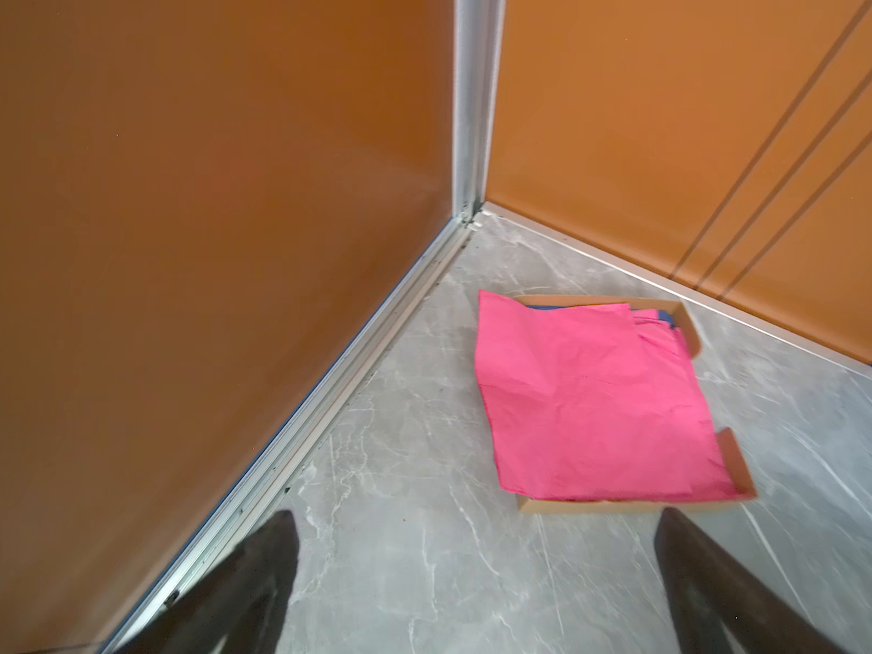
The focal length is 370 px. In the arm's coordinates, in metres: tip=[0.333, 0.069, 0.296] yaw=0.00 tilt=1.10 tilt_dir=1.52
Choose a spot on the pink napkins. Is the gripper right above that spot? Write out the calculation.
Pink napkins: pixel (590, 396)
Going straight down, the gripper lands at: (450, 583)
Error right in the image ≈ 0.136 m
Error up in the image ≈ 0.148 m
Image right, in the arm's axes = (cos(yaw), sin(yaw)) = (cos(0.00), sin(0.00)) = (1.000, 0.000)
Image up, in the arm's axes = (-sin(yaw), cos(yaw)) = (0.000, 1.000)
Move = error right × image right + error up × image up = 0.136 × (1.000, 0.000) + 0.148 × (0.000, 1.000) = (0.136, 0.148) m
Target = tip + move = (0.333, 0.069) + (0.136, 0.148) = (0.469, 0.217) m
Length of the move = √(0.136² + 0.148²) = 0.201 m
Lined up (within 0.02 m)? 0.201 ≥ 0.02, so no
